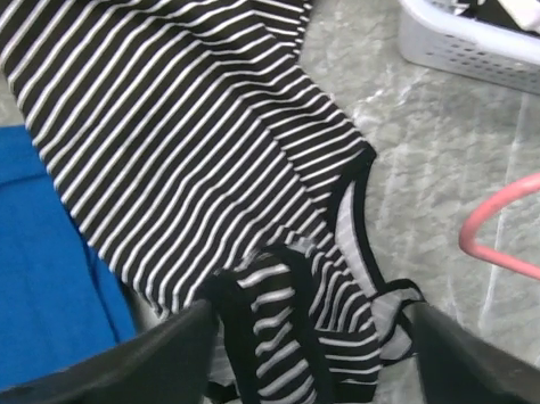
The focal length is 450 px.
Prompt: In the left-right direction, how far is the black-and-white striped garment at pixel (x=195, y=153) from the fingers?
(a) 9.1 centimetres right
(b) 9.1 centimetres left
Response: b

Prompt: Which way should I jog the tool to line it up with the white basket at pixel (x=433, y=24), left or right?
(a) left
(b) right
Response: b

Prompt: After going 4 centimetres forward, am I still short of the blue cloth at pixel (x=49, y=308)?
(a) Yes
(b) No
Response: a

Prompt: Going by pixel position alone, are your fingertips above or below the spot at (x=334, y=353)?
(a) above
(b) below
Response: a

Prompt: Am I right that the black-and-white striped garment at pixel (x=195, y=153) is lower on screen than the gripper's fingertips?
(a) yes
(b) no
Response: b

